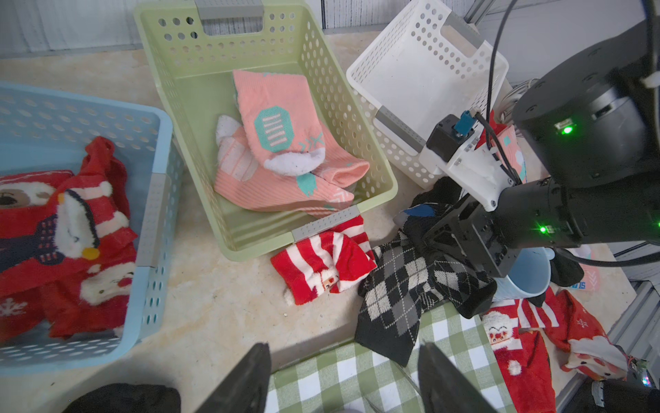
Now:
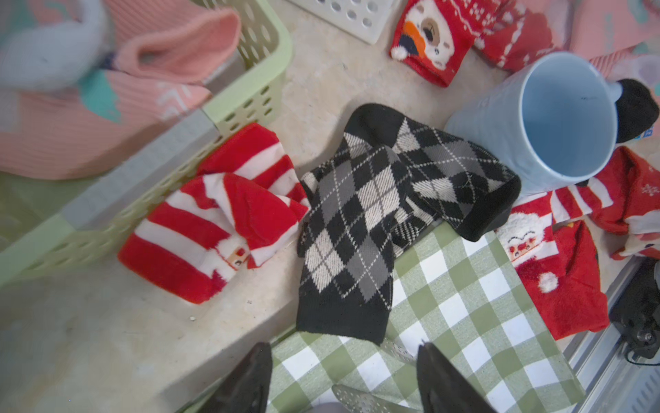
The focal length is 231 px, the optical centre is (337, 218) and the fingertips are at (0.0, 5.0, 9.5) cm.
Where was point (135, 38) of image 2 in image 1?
[335, 168]
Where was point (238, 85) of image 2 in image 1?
[373, 199]
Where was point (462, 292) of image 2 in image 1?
[456, 356]
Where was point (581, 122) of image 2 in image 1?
[533, 263]
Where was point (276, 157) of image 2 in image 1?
[359, 231]
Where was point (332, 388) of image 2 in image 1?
[362, 398]
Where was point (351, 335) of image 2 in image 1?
[386, 355]
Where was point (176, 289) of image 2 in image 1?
[293, 290]
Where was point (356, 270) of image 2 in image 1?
[398, 312]
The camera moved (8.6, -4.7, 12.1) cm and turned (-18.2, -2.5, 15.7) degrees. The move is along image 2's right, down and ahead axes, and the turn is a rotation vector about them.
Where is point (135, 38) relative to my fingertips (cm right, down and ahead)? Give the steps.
Same point in image 1: (335, 168)
Lens distortion: small
Without the rotation = (335, 168) rotated by (18.2, 2.5, -15.7) degrees = (319, 85)
Shift in x = 319 - 135 = 184 px
Pixels from centre = 319 - 337 = -18 px
Depth = (focal length * move right - pixels from centre * move ahead) / shift = (231 * 8.6 - (-18) * 12.1) / 184 = (1986.6 - (-217.8)) / 184 = 2204.4 / 184 = 12.0 cm
Right of the camera ~ -10.5 cm
Down from the camera ~ -8.7 cm
From the fingertips = (right, down, depth) - fingertips = (-10.5, -8.7, 12.0) - (0.0, 5.0, 9.5) = (-10.5, -13.7, 2.5) cm
Is that point where the fingertips would close? no
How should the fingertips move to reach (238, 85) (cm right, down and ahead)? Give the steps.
Same point in image 1: (373, 199)
Lens distortion: small
Without the rotation = (373, 199) rotated by (18.2, 2.5, -15.7) degrees = (369, 109)
Shift in x = 369 - 238 = 131 px
Pixels from centre = 369 - 337 = 32 px
Depth = (focal length * move right - pixels from centre * move ahead) / shift = (231 * 8.6 - 32 * 12.1) / 131 = (1986.6 - 387.2) / 131 = 1599.4 / 131 = 12.2 cm
Right of the camera ~ -5.3 cm
Down from the camera ~ -6.6 cm
From the fingertips = (right, down, depth) - fingertips = (-5.3, -6.6, 12.2) - (0.0, 5.0, 9.5) = (-5.3, -11.6, 2.7) cm
Is that point where the fingertips would close? no
